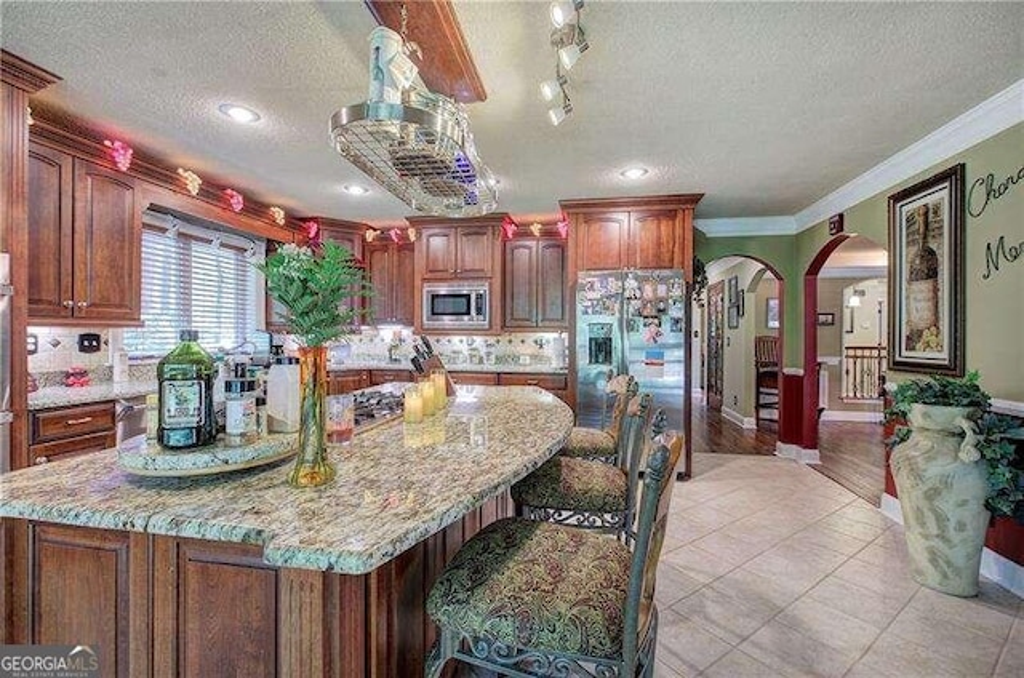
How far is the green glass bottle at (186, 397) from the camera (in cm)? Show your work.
Opposite edges: (185, 330), (184, 449)
Physical span ≈ 30.4 cm
Span in pixels = √((185 - 184)² + (449 - 330)²) = 119 px
Focal length ≈ 480 px
Distance = focal length · physical span / span in pixels = 480 · 30.4 / 119 = 122.6 cm
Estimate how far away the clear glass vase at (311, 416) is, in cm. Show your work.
Opposite edges: (312, 346), (312, 487)
Physical span ≈ 33.9 cm
Span in pixels = 487 - 346 = 141 px
Distance = focal length · physical span / span in pixels = 480 · 33.9 / 141 = 115.4 cm
